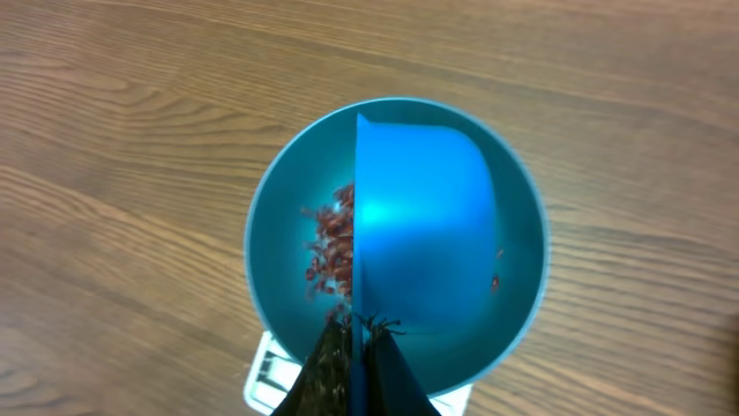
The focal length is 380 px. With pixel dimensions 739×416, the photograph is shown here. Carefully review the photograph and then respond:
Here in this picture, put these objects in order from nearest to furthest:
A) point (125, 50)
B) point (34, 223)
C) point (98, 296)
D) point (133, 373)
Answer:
point (133, 373), point (98, 296), point (34, 223), point (125, 50)

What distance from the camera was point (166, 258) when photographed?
1.096 feet

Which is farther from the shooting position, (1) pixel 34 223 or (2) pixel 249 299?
(1) pixel 34 223

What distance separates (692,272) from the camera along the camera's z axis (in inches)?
10.74

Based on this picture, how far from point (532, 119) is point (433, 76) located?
9.4cm

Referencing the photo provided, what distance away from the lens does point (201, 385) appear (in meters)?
0.303

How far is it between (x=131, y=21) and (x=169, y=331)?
335 mm

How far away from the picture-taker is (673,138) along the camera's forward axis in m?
0.297

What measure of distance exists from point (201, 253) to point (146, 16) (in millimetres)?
278

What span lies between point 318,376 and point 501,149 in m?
0.177

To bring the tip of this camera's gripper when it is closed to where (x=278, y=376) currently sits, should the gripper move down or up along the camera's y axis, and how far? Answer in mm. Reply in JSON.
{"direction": "down", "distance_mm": 93}

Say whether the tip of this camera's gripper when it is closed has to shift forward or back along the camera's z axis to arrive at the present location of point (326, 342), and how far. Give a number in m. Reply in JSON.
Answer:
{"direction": "back", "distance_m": 0.017}

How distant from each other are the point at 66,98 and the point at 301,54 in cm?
26.0

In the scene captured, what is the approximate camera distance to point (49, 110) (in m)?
0.394

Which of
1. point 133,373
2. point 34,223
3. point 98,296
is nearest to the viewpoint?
point 133,373

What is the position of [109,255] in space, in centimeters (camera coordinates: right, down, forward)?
(-23.7, 4.6, 34.3)

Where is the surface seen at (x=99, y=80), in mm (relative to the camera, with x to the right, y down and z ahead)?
(-283, -133, 394)

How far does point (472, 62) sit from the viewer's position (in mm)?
338

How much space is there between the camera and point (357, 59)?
35.6 centimetres

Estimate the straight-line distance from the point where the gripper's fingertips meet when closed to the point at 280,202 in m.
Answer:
0.162

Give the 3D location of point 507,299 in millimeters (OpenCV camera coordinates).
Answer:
(82, 54, 216)

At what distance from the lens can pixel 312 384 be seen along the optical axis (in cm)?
6.3

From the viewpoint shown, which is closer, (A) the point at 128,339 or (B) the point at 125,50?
(A) the point at 128,339

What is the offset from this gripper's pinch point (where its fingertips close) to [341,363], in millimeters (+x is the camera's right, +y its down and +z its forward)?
(-5, -5, -25)

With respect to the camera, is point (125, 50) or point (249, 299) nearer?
point (249, 299)

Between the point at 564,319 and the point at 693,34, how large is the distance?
26.7 cm

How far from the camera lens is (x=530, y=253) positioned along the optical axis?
207 millimetres
